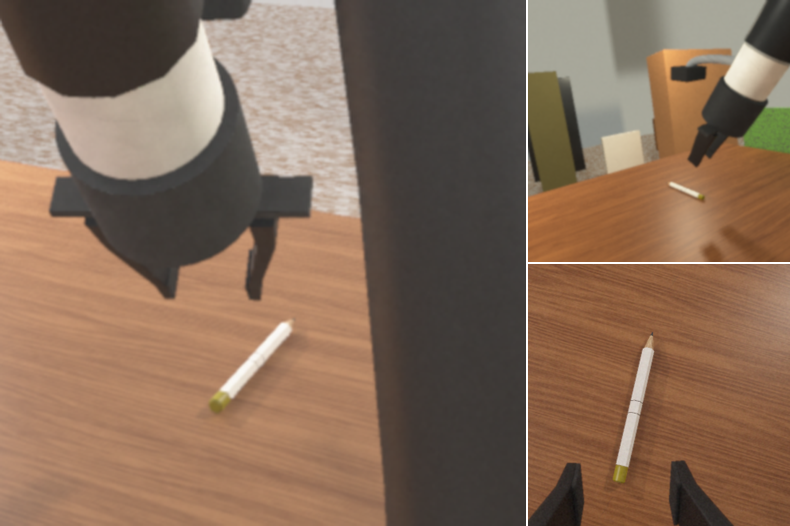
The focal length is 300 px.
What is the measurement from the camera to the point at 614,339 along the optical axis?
24.4 cm

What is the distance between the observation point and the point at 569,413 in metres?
0.22

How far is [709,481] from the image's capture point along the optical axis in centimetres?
22.5

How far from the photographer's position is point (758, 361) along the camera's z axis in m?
0.26

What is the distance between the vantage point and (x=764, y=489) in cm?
23.0

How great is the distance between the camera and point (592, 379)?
0.23 metres

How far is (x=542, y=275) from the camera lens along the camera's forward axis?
0.25 meters

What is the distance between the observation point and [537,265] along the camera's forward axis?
0.25 meters

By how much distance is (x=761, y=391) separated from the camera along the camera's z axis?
0.821 ft
